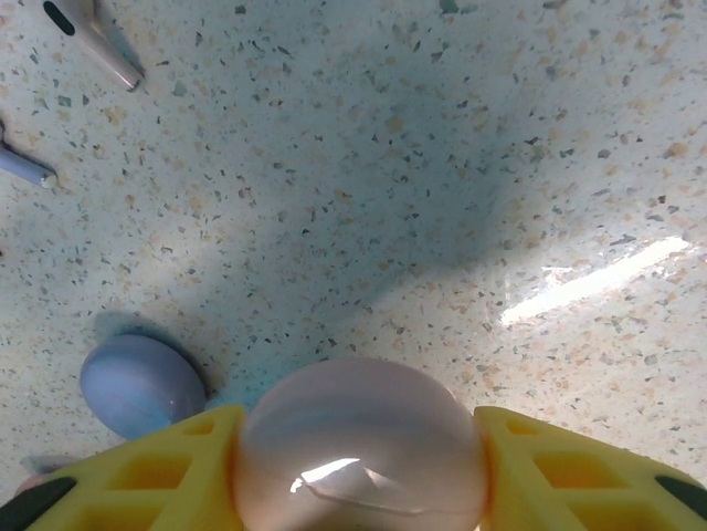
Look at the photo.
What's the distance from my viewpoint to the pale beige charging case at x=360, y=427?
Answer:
76 mm, roughly.
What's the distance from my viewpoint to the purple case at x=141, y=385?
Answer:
153 mm, roughly.
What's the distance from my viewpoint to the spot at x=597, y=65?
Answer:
89 mm, roughly.
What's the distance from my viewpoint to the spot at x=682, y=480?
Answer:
61 mm, roughly.
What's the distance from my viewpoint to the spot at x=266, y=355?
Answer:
157 mm, roughly.
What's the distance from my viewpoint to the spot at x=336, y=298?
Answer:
136 mm, roughly.
